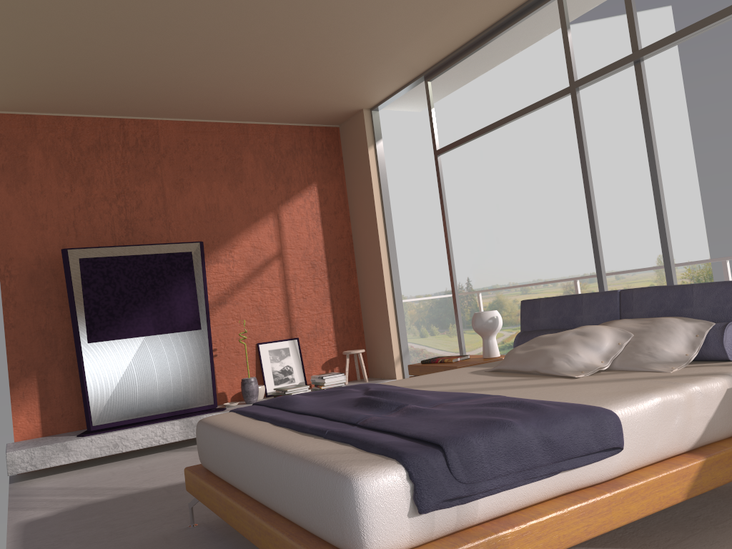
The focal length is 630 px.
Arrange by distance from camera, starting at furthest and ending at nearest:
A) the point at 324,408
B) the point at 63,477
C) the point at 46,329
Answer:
the point at 46,329, the point at 63,477, the point at 324,408

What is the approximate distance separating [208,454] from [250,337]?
3.47m

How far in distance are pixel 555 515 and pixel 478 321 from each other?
2.60 metres

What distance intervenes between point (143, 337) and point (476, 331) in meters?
2.92

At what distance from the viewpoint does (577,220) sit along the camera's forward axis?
22599mm

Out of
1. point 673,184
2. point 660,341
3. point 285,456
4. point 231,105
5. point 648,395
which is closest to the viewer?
point 285,456

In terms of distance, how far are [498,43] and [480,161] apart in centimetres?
1823

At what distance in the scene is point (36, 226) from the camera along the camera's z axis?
5.65m

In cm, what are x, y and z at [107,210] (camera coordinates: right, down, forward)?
(-243, -60, 596)

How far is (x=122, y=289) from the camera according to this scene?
5.55m

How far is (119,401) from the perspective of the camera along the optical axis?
17.7ft

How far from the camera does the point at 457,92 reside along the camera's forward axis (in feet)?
77.2

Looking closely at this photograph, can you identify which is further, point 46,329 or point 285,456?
point 46,329

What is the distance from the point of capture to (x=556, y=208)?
22.8 metres

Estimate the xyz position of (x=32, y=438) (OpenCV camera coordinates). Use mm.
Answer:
(-2870, 1412, 5456)

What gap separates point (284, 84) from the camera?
5.80 meters

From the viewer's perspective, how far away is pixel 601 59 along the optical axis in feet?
74.3

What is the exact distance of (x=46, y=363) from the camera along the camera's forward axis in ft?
18.3

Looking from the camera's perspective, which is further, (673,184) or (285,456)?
(673,184)

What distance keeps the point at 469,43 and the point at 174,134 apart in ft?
9.87

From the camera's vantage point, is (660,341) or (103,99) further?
(103,99)

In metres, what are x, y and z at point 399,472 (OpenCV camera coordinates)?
(0.10, 0.58, 1.85)

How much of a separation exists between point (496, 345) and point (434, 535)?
2.85 m
